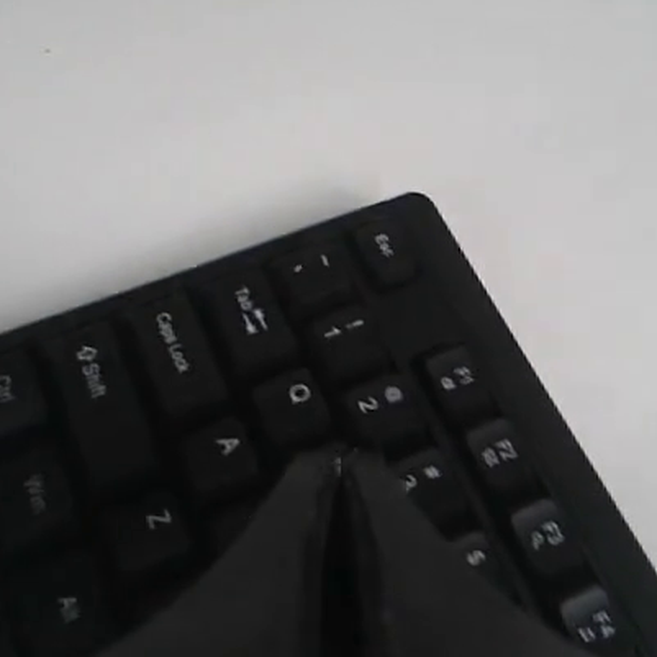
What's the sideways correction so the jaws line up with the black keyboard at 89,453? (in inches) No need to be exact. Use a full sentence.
Lining my fingers up with the black keyboard at 89,453 takes a sideways move of 2 in to the left.
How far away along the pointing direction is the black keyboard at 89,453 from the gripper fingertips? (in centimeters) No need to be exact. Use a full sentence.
Measured along the approach axis, the fingertips are short of the black keyboard at 89,453 by 5 cm.
